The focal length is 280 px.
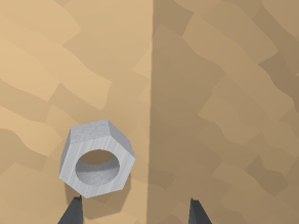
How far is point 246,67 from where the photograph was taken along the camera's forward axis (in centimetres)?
11.6

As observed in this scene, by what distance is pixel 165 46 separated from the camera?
104 mm

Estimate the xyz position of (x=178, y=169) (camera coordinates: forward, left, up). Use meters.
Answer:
(0.132, -0.013, -0.027)

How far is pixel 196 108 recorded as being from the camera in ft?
0.392

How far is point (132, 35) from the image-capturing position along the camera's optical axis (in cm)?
9.9

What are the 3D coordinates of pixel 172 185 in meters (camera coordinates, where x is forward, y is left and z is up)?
(0.135, -0.011, -0.035)

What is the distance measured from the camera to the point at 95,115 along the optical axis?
4.33 inches

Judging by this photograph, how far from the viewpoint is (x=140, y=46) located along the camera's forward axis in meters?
0.102

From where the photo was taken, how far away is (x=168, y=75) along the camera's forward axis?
110mm

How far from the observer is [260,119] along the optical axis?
0.426 ft

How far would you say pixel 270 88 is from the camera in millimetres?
124
